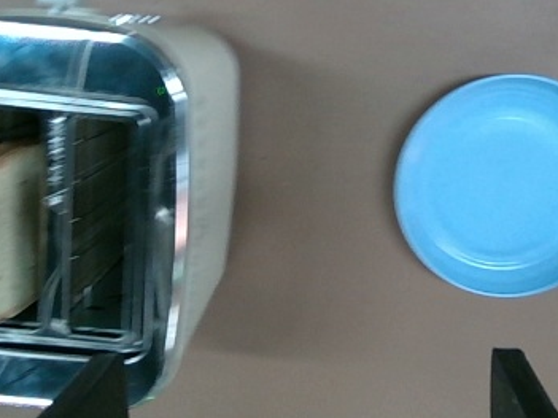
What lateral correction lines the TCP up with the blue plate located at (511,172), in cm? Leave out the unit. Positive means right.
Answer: +15.0
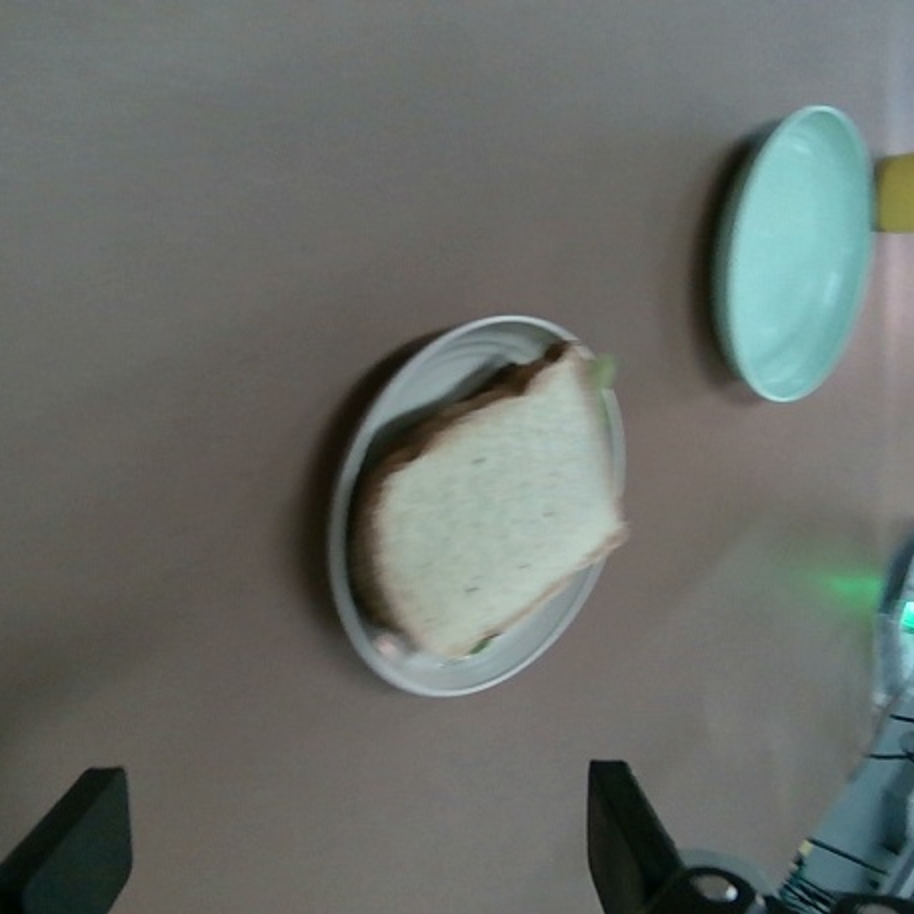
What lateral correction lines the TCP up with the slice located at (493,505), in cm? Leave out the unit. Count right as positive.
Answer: +4.6
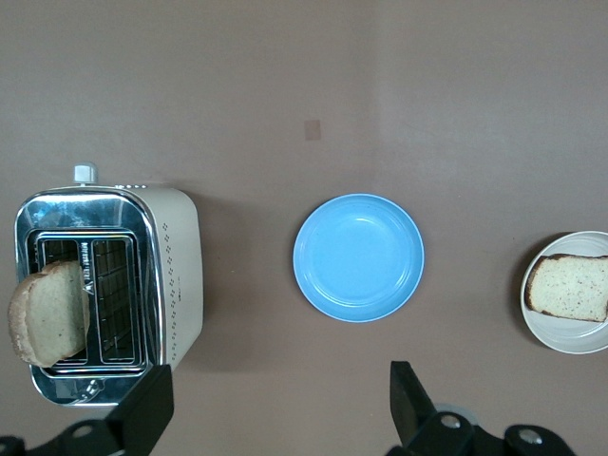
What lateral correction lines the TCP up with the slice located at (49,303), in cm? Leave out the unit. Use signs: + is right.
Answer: -25.4
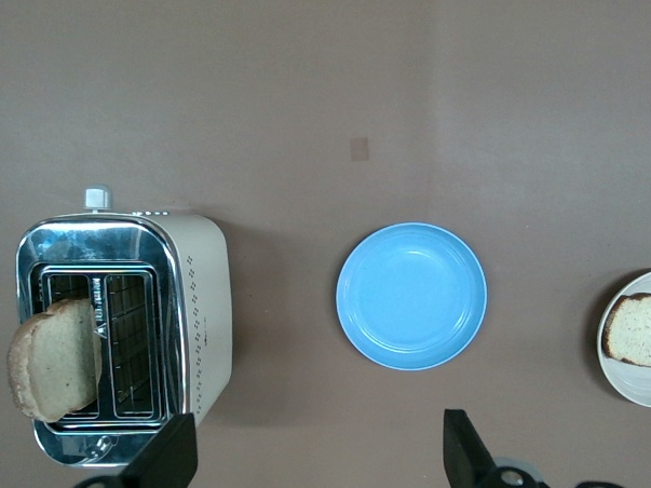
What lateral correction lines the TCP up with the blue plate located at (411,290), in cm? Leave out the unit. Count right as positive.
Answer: +9.4
